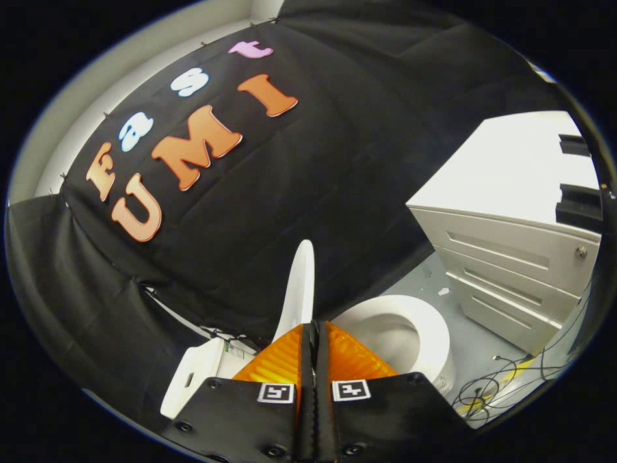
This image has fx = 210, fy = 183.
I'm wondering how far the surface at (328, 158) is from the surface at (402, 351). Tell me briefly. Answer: Straight line: 42.1 inches.
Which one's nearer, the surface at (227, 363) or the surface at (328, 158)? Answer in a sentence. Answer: The surface at (227, 363) is the nearer one.
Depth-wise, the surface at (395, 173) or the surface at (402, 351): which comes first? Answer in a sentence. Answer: The surface at (402, 351) is nearer.
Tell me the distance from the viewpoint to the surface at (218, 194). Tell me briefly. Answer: Somewhere near 42.5 inches.
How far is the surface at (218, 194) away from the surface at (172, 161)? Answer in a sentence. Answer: My estimate is 15.4 inches.
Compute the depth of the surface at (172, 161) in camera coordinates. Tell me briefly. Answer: 38.0 inches.
